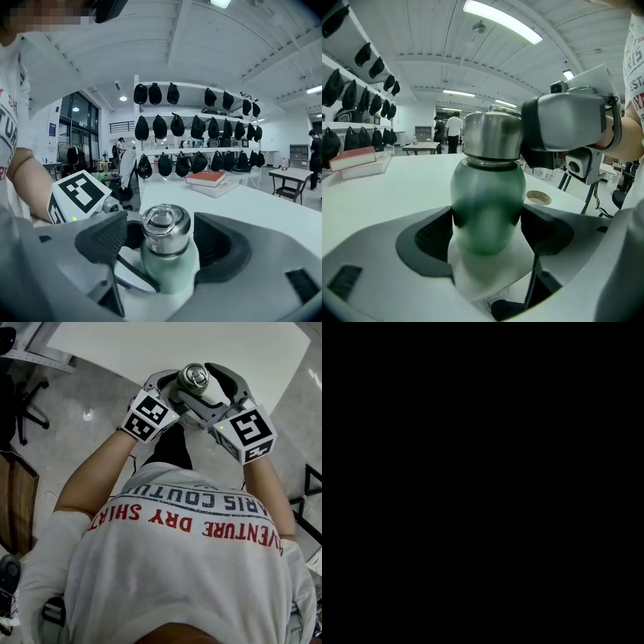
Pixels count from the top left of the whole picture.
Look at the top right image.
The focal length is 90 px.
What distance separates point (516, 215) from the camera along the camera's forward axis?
0.291ft

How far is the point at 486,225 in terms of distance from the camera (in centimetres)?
8.2

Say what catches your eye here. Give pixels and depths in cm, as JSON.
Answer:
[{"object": "bottle", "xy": [487, 201], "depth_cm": 7.6}]

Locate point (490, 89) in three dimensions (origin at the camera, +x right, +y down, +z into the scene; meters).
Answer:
(0.314, -2.978, 3.389)

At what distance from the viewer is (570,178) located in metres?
1.103

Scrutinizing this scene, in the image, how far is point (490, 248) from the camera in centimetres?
9.1

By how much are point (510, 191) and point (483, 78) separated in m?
3.819

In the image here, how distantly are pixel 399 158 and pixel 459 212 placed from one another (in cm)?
53.9

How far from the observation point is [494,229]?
0.083 metres

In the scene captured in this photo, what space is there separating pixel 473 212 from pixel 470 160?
0.048 metres

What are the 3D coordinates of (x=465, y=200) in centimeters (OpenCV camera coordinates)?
(-1.6, 3.5, 8.1)

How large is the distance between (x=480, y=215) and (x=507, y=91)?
14.922 ft

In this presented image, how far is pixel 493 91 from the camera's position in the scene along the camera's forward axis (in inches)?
138.61

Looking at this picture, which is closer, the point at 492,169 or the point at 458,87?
the point at 492,169

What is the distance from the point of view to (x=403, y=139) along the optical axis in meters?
4.091

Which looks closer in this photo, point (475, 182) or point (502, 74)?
point (475, 182)

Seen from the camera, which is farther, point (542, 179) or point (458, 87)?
point (458, 87)

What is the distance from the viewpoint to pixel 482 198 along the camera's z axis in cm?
7.6
